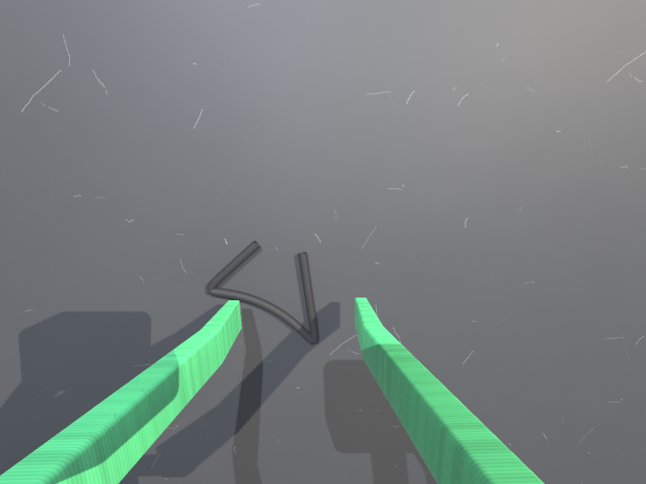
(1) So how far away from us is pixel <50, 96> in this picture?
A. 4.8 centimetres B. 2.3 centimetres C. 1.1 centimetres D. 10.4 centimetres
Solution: D. 10.4 centimetres
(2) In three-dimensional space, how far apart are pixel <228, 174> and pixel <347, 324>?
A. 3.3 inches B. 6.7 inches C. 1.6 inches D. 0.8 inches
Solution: A. 3.3 inches
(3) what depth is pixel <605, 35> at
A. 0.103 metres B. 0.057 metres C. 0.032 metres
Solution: A. 0.103 metres
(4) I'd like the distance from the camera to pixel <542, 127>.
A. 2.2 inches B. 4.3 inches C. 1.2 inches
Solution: B. 4.3 inches
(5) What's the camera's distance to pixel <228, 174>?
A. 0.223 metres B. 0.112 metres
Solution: B. 0.112 metres
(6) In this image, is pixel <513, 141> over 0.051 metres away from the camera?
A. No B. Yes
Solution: B. Yes
